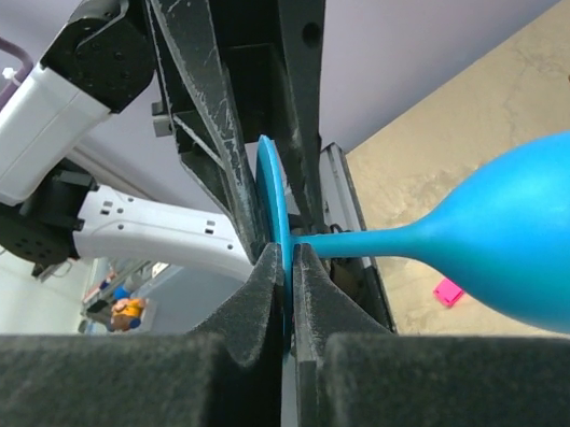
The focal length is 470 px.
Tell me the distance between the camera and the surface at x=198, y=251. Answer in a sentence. The distance from the camera to the surface at x=198, y=251 is 18.6 in.
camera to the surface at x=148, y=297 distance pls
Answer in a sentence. Seen from the camera, the surface at x=148, y=297 lies at a depth of 36.7 in.
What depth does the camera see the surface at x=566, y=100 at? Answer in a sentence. Looking through the camera, the surface at x=566, y=100 is about 20.3 in away.
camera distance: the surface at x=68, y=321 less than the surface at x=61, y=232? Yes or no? no
